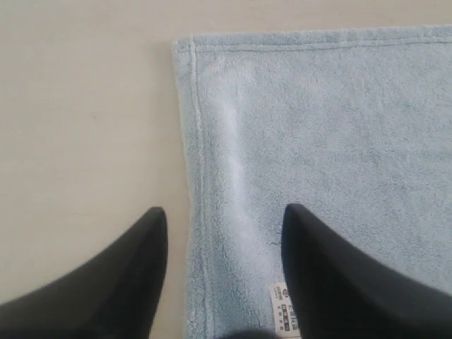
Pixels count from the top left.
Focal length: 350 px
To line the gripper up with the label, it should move 0.042 metres right and 0.129 metres down.
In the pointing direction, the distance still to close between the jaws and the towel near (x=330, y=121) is 0.217 metres.
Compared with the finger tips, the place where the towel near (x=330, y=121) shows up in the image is higher.
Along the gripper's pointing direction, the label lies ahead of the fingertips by 0.091 metres.
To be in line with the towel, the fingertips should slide 0.098 metres right.
